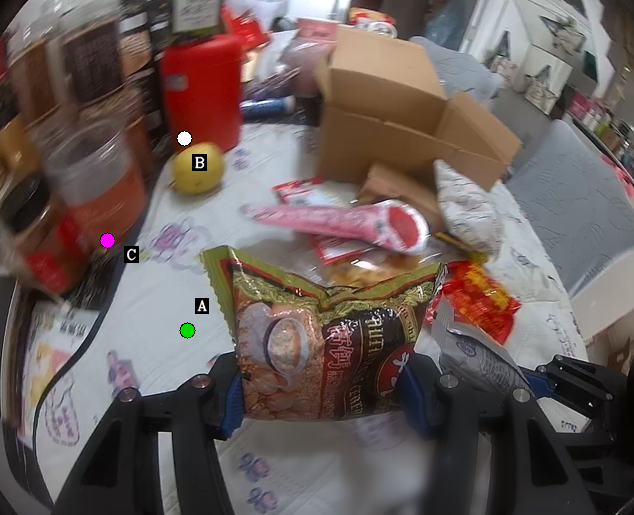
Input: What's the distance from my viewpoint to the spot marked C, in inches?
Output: about 7.2 inches
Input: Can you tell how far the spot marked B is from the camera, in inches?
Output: about 10.5 inches
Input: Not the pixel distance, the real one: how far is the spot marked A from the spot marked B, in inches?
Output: about 9.0 inches
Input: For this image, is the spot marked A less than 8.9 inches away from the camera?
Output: yes
